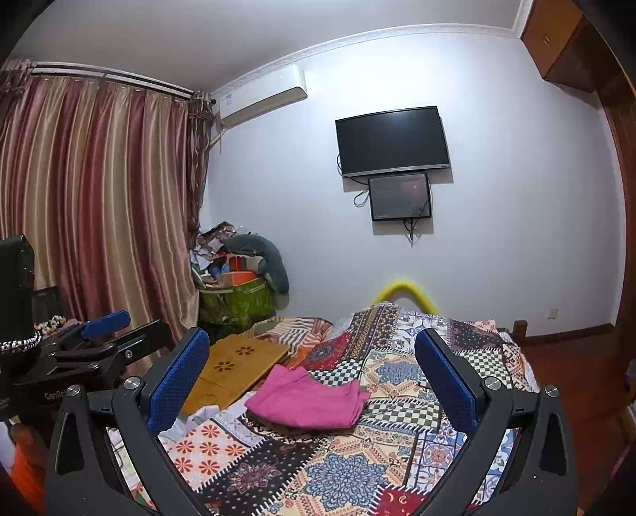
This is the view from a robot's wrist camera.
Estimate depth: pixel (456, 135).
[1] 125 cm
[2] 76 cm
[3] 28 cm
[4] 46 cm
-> 1
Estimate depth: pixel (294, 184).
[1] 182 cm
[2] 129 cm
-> 1
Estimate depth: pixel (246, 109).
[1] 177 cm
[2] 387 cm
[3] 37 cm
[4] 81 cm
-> 1
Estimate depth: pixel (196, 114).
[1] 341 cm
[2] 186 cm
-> 2
